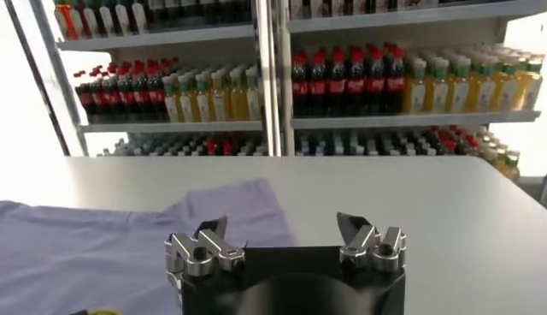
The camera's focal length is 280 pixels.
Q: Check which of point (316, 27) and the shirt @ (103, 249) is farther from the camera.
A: point (316, 27)
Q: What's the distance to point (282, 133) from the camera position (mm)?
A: 1100 millimeters
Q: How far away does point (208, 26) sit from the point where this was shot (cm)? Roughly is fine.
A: 111 centimeters
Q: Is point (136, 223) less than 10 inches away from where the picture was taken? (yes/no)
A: no
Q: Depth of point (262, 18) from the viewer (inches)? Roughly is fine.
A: 36 inches
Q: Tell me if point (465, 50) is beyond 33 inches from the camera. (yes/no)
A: yes
